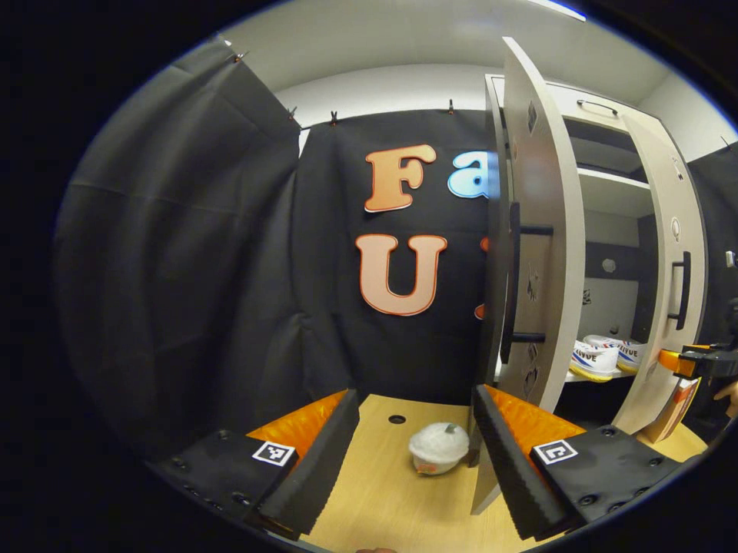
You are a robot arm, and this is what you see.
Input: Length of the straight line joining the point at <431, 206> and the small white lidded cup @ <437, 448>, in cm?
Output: Somewhere around 84.4 cm.
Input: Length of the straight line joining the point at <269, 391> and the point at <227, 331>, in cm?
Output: Somewhere around 28.9 cm.
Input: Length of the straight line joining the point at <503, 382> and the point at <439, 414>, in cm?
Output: Somewhere around 49.8 cm.
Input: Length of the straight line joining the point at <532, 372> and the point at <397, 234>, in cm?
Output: Somewhere around 77.4 cm.
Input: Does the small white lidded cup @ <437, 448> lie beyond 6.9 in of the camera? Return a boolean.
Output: True
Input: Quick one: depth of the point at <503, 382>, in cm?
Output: Close to 32.1 cm.
